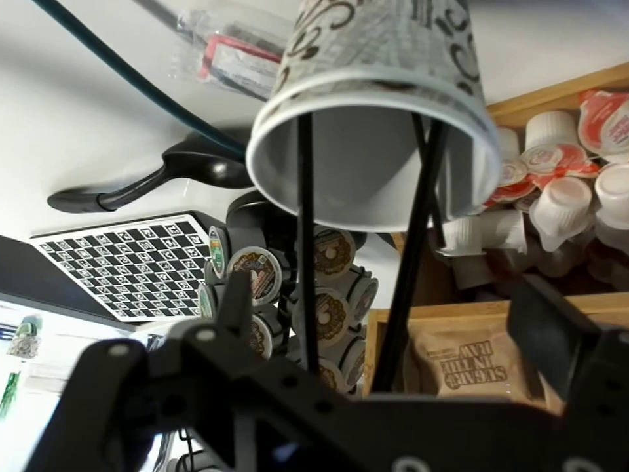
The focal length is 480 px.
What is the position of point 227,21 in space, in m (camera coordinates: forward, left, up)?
(0.270, 0.050, 0.121)

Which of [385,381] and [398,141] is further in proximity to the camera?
[398,141]

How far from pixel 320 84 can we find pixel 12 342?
136.4 cm

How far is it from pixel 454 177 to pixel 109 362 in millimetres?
147

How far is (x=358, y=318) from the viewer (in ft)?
1.471

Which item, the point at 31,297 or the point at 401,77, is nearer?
the point at 401,77

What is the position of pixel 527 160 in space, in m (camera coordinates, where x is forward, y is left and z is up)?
(0.308, -0.132, 0.047)

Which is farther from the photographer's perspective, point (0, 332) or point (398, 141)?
point (0, 332)

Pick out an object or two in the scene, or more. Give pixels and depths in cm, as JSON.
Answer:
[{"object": "cup", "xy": [384, 52], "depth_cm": 14.6}]

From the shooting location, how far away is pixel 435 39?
0.155m

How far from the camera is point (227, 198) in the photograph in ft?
1.568

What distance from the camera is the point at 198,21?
0.273 metres

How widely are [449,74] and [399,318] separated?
0.278 feet

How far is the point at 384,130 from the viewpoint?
0.723ft

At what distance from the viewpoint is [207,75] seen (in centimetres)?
31.2

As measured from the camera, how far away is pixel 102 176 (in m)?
0.467

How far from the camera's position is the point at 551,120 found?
0.984 feet

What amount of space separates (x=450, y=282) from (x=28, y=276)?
0.833 meters
